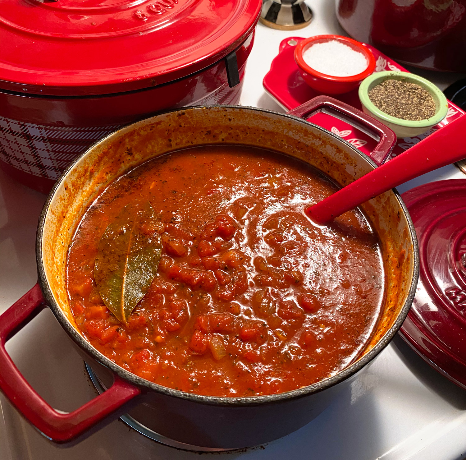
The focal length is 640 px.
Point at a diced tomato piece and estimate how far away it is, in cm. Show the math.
Position in the image: (221, 227)
Edge pixels: (204, 230), (235, 224)
Size in the image = √((235 − 204)² + (230 − 224)²) = 32 px
Real size ≈ 2.3 cm
Distance = focal length × real size ÷ size in the image = 640 × 2.3 ÷ 32 = 46.0 cm
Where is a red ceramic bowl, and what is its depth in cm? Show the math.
Position in the image: (331, 80)
Edge pixels: (294, 59), (372, 71)
Size in the image = √((372 − 294)² + (71 − 59)²) = 79 px
Real size ≈ 7.4 cm
Distance = focal length × real size ÷ size in the image = 640 × 7.4 ÷ 79 = 59.9 cm
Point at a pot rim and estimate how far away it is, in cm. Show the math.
Position in the image: (206, 398)
Edge pixels: (38, 280), (408, 308)
Size in the image = √((408 − 38)² + (308 − 280)²) = 371 px
Real size ≈ 21.2 cm
Distance = focal length × real size ÷ size in the image = 640 × 21.2 ÷ 371 = 36.6 cm
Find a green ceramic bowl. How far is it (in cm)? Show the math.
Position in the image: (399, 122)
Edge pixels: (359, 90), (444, 117)
Size in the image = √((444 − 359)² + (117 − 90)²) = 89 px
Real size ≈ 8.0 cm
Distance = focal length × real size ÷ size in the image = 640 × 8.0 ÷ 89 = 57.5 cm
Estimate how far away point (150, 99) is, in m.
0.449
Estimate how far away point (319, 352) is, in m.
0.421
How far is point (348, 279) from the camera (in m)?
0.453
